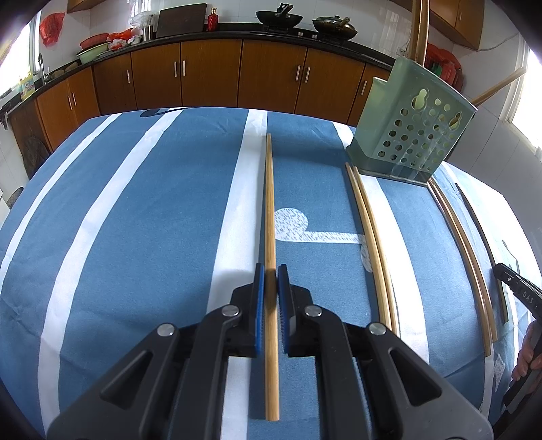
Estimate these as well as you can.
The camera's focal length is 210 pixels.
Need to know the nearer one: pixel 186,146 or pixel 238,375. Tell me briefly.

Weighing pixel 186,146 against pixel 238,375 for camera distance, the nearer is pixel 238,375.

camera distance: pixel 173,295 less than pixel 349,158? Reply YES or NO.

YES.

Does pixel 434,254 appear deeper in the image than pixel 187,134? Reply YES or NO.

NO.

Let me know the depth of pixel 247,119. Measure in cm. Tell me briefly.

Looking through the camera, pixel 247,119 is about 26.3 centimetres away.

